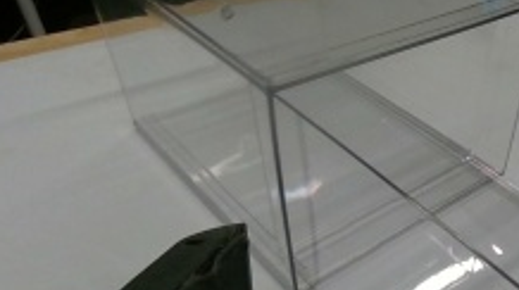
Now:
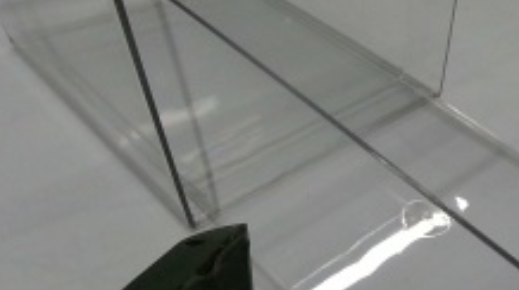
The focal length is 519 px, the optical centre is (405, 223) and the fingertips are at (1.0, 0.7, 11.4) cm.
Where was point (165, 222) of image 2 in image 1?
[270, 288]
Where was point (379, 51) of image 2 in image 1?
[449, 132]
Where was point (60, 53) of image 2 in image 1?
[175, 133]
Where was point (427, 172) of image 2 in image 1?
[495, 247]
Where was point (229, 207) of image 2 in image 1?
[327, 277]
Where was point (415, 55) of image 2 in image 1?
[482, 138]
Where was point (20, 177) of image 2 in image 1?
[146, 244]
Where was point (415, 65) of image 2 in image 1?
[482, 146]
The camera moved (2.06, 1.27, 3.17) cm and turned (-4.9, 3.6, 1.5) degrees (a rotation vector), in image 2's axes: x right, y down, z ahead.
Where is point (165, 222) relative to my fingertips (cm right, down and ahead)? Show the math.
In image 1: (270, 288)
Lens distortion: small
With the camera's turn undone = (270, 288) rotated by (4.9, -3.6, -1.5) degrees = (237, 248)
Parallax in x = 237 − 165 = 72 px
Pixels from centre = 237 − 405 = -168 px
Depth = (focal length × move right − pixels from centre × move ahead) ÷ parallax = (519 × 2.06 − (-168) × 3.17) ÷ 72 = (1069.14 − (-532.56)) ÷ 72 = 1601.7 ÷ 72 = 22.2 cm
Right of the camera = (x − centre x) × depth ÷ focal length = (165 − 405) × 22.2 ÷ 519 = -10.3 cm
Down from the camera = (y − centre y) × depth ÷ focal length = (222 − 223) × 22.2 ÷ 519 = 0.0 cm
From the fingertips = (right, down, depth) − fingertips = (-10.3, 0.0, 22.2) − (1.0, 0.7, 11.4) = (-11.3, -0.7, 10.8) cm
Between the fingers? no
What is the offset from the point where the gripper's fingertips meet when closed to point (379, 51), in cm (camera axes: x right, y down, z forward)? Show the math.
In image 1: (449, 132)
Lens distortion: small
With the camera's turn undone = (449, 132) rotated by (4.9, -3.6, -1.5) degrees = (414, 85)
Parallax in x = 414 − 379 = 35 px
Pixels from centre = 414 − 405 = 9 px
Depth = (focal length × move right − pixels from centre × move ahead) ÷ parallax = (519 × 2.06 − 9 × 3.17) ÷ 35 = (1069.14 − 28.53) ÷ 35 = 1040.61 ÷ 35 = 29.7 cm
Right of the camera ≈ -1.5 cm
Down from the camera ≈ -10.0 cm
From the fingertips = (right, down, depth) − fingertips = (-1.5, -10.0, 29.7) − (1.0, 0.7, 11.4) = (-2.5, -10.7, 18.3) cm
Between the fingers? no
